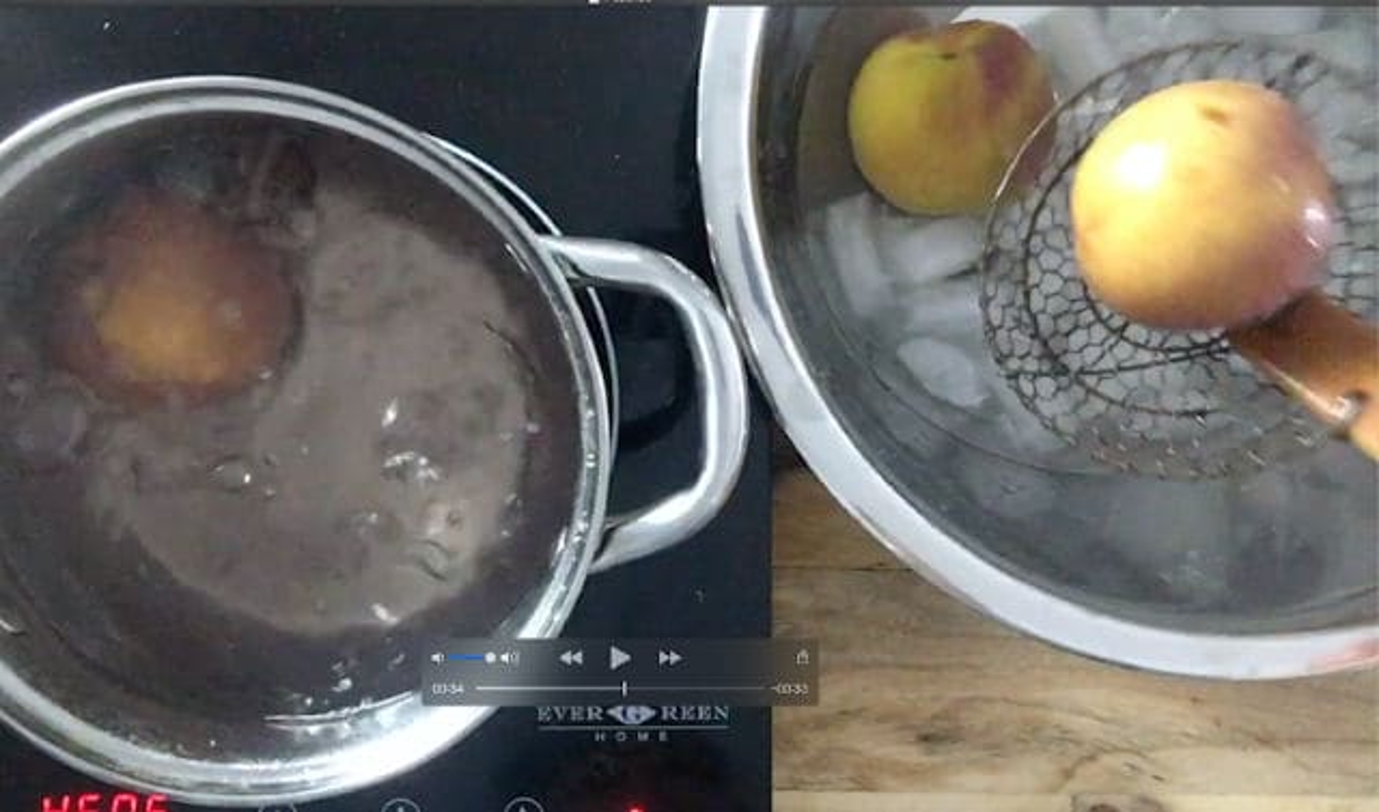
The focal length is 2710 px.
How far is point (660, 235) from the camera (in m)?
0.823
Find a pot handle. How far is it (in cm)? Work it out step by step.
Position in the image: (707, 388)
Edge pixels: (651, 250), (694, 530)
Apparent size = sqrt((694 - 651)^2 + (530 - 250)^2) = 283 px
Physical size: about 8.2 cm
Depth = focal length * physical size / apparent size = 2710 * 8.2 / 283 = 78.5 cm
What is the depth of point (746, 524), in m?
0.827
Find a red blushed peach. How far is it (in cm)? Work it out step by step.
Position in the image: (1203, 207)
Edge pixels: (1078, 253), (1324, 164)
Apparent size = sqrt((1324 - 1078)^2 + (253 - 164)^2) = 262 px
Physical size: about 7.3 cm
Depth = focal length * physical size / apparent size = 2710 * 7.3 / 262 = 75.5 cm
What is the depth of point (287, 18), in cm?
81.4
